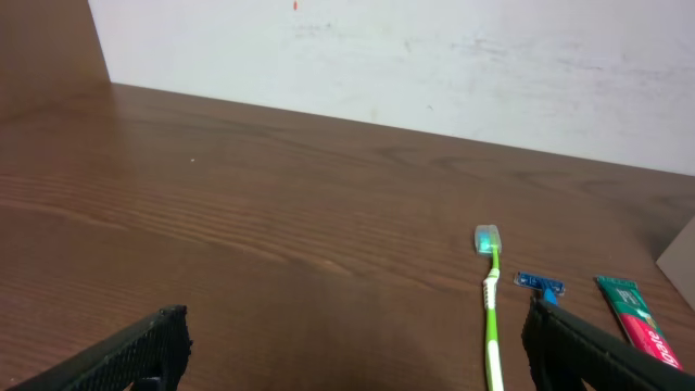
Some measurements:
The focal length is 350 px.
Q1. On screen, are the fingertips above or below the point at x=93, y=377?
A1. In the image, the fingertips are above the point at x=93, y=377.

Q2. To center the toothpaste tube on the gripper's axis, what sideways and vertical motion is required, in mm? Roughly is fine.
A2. 233 mm to the right and 144 mm down.

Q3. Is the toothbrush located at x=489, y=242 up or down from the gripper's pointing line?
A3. Go down.

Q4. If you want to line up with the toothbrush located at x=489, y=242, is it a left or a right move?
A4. Hmm, right.

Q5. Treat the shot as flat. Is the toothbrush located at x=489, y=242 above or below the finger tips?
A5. The toothbrush located at x=489, y=242 appears above the finger tips in the shot.

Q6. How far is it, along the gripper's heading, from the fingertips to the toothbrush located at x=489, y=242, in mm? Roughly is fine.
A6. 229 mm or so.

